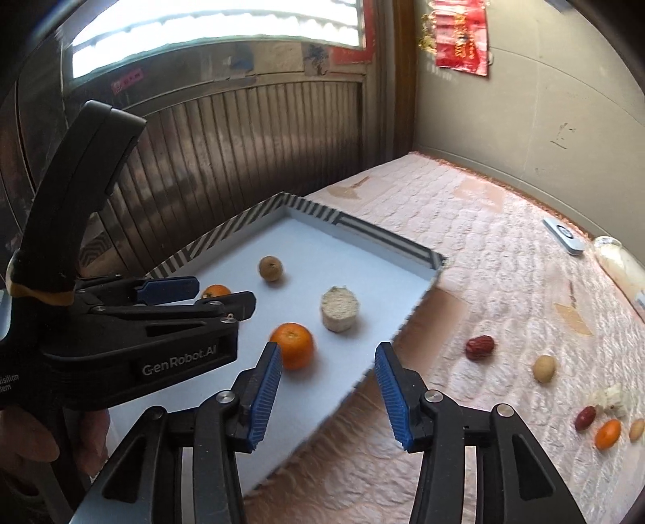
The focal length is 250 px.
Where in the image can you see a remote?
(564,236)

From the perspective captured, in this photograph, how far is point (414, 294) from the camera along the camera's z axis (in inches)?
8.81

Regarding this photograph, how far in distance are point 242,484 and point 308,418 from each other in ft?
0.224

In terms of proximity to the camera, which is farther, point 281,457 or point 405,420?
point 281,457

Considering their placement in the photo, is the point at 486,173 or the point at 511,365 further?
the point at 486,173

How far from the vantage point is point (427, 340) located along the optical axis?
191mm

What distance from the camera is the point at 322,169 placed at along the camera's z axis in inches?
21.35

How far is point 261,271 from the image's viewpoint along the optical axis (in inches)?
9.19

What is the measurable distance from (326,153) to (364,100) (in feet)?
0.633

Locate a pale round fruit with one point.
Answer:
(544, 367)

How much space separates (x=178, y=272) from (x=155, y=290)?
110 millimetres

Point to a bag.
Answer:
(621, 270)

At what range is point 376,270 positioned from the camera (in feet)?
0.816

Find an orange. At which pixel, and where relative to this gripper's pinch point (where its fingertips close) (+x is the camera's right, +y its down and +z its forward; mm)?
[292, 345], offset (-22, 3, 36)

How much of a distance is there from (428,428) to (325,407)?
109 mm

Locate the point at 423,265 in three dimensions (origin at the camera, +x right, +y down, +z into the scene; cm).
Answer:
(9.7, -2.1, 22.9)

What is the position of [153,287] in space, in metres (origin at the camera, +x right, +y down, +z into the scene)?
(-0.118, 0.001, 0.143)

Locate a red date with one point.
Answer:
[480, 347]

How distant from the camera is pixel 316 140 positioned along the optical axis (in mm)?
482

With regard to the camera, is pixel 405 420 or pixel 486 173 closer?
pixel 405 420

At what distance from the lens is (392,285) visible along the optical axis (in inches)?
9.21

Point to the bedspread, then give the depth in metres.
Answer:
[464, 242], 0.283 metres

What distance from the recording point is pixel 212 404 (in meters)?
0.068
